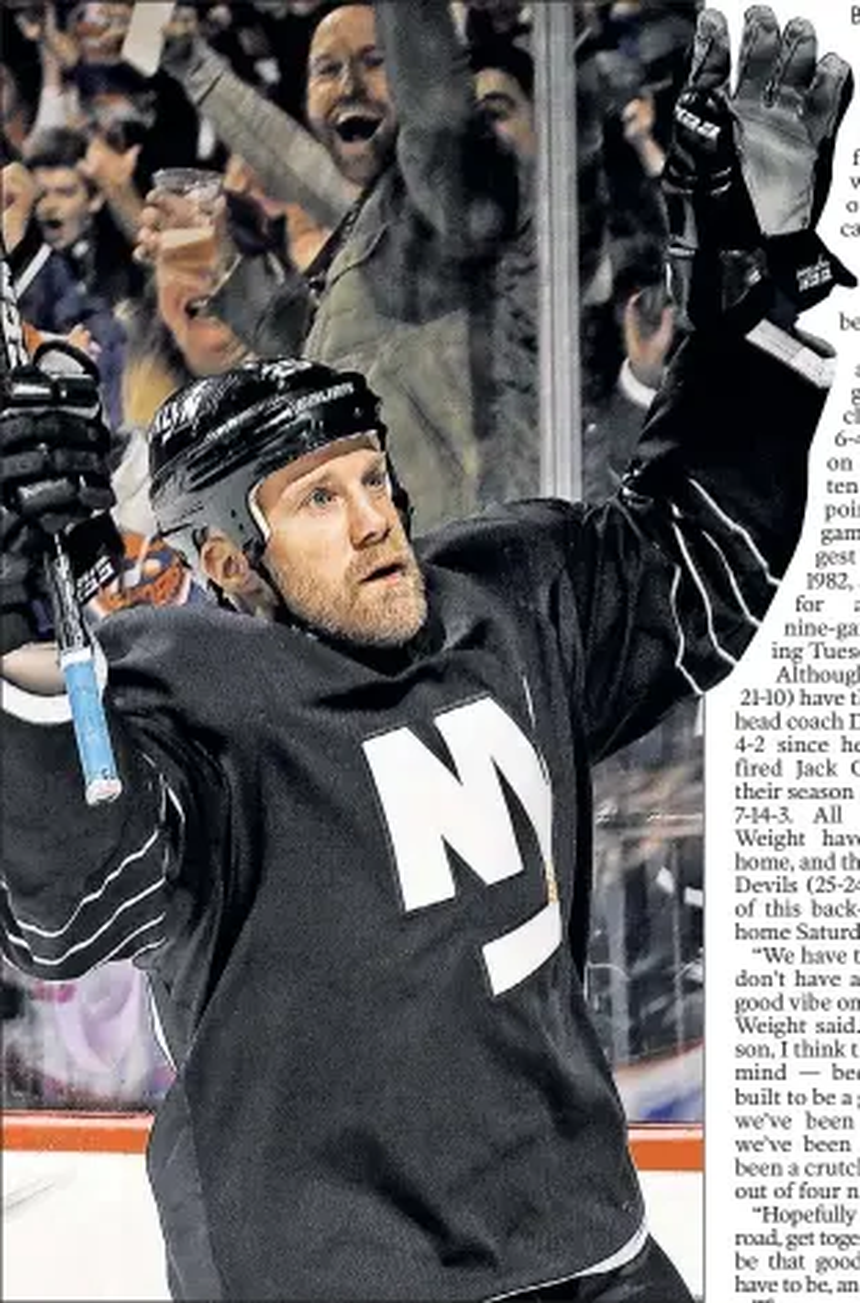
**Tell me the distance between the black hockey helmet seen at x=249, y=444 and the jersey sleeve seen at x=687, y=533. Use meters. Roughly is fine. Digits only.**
0.5

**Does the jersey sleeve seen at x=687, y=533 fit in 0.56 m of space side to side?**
Yes

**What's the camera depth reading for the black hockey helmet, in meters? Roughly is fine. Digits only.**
2.8

